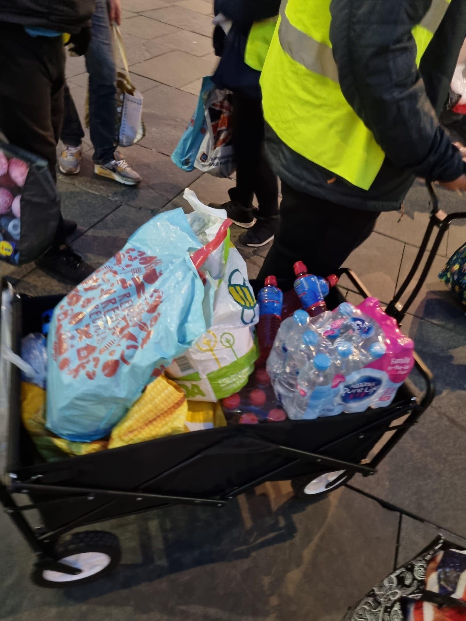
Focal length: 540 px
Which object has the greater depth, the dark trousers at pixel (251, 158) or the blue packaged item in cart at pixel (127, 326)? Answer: The dark trousers.
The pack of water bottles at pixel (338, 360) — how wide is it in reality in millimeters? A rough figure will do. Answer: 220 millimetres.
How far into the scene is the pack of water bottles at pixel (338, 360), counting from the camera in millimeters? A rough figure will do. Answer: 1135 millimetres.
